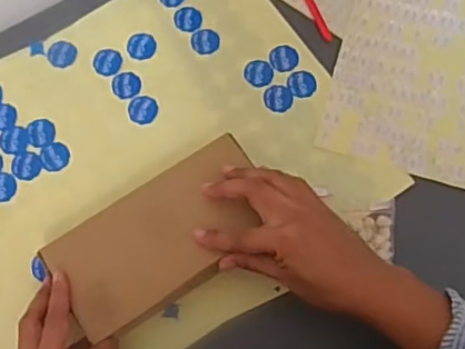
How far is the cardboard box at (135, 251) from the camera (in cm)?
53.8
